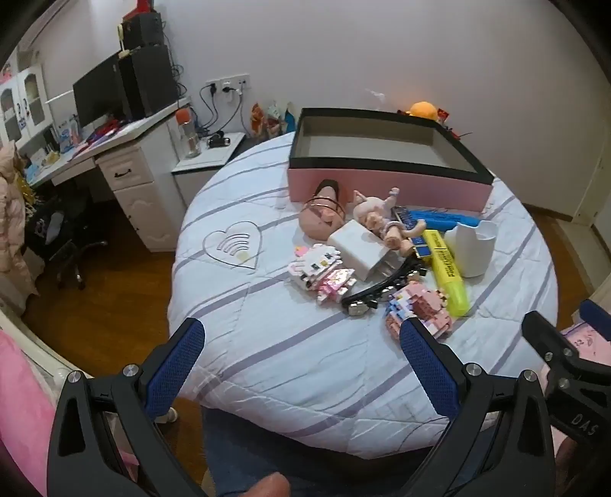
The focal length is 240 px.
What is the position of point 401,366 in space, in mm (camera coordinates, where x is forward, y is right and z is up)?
(152, 77, -87)

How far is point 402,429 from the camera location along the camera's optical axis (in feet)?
0.40

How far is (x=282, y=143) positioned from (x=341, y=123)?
127 millimetres

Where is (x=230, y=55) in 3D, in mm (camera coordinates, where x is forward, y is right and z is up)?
(873, -364, 1029)

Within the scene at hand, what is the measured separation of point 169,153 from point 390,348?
1.21 meters

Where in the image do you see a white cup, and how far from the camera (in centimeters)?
[472,247], 18.2 centimeters

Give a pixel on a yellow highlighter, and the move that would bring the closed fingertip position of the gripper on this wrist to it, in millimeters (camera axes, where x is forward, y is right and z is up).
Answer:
(449, 275), offset (60, 142, 12)

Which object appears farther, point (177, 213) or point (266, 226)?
point (177, 213)

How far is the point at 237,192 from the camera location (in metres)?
0.31

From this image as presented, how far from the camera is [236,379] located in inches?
6.32

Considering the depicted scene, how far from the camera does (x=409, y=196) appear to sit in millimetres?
272

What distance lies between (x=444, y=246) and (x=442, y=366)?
0.621 ft

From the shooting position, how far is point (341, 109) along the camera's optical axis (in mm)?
399

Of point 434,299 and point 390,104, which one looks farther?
point 390,104

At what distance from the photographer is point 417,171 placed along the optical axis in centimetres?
24.6

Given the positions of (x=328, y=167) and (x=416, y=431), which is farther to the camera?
(x=328, y=167)

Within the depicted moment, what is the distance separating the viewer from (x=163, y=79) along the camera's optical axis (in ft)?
2.63

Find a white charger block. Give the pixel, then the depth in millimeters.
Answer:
(361, 245), 212 millimeters

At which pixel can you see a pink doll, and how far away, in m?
[376,216], 0.208 m

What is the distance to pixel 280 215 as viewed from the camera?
0.27 m

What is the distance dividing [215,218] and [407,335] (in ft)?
0.81
